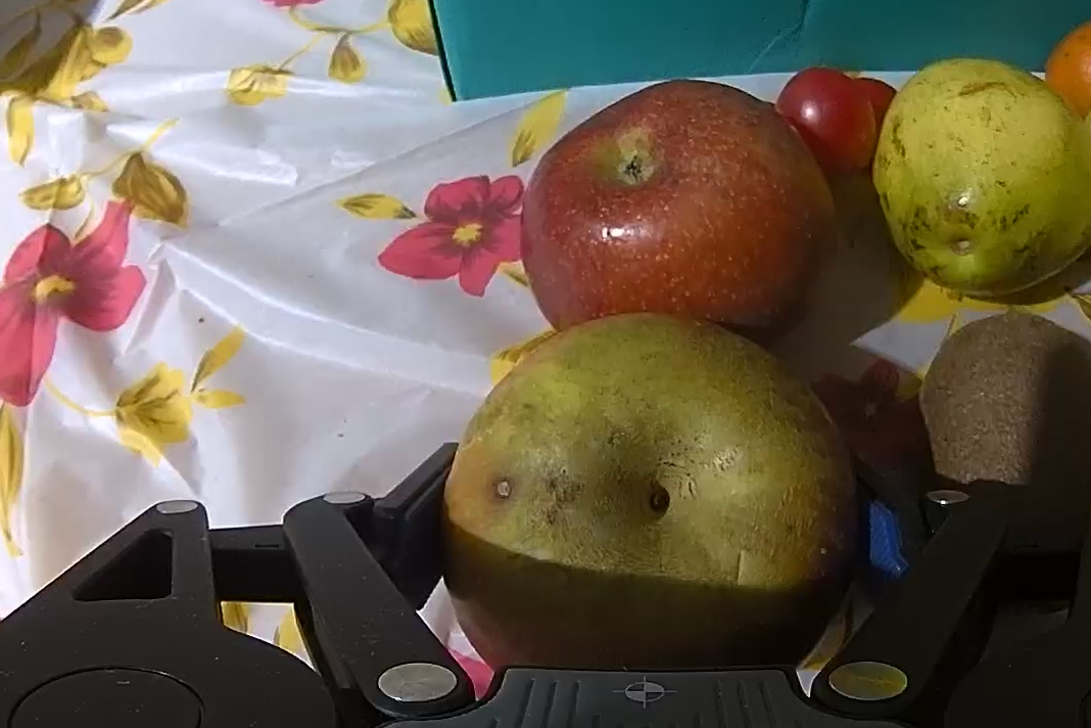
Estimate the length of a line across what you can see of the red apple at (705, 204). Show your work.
Real span ≈ 6.3 cm
Endpoints: (524, 203), (832, 205)
Span in pixels = sqrt((832 - 524)^2 + (205 - 203)^2) = 308 px
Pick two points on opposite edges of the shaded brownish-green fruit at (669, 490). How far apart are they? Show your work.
Real span ≈ 6.1 cm
Endpoints: (445, 490), (853, 490)
Span in pixels = 853 - 445 = 408 px
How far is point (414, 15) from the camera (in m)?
0.254
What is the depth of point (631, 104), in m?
0.156
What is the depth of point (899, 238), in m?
0.169
